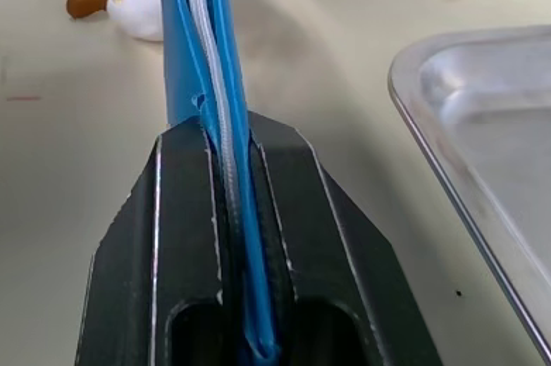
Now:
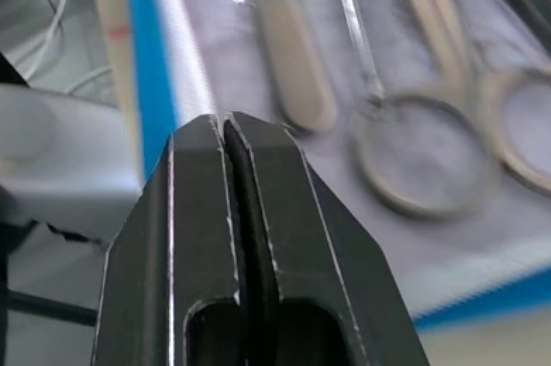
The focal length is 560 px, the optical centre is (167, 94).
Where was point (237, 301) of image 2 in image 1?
on the gripper
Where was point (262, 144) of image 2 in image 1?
on the gripper
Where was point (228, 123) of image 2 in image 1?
on the gripper
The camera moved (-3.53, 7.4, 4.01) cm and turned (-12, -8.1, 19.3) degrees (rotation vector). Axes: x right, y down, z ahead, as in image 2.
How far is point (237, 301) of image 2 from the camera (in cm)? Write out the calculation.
Same point in image 1: it moves with the camera, so can't triangulate
Estimated depth ≈ 5.8 cm
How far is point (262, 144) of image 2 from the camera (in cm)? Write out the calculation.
Same point in image 1: it moves with the camera, so can't triangulate
Estimated depth ≈ 7.8 cm
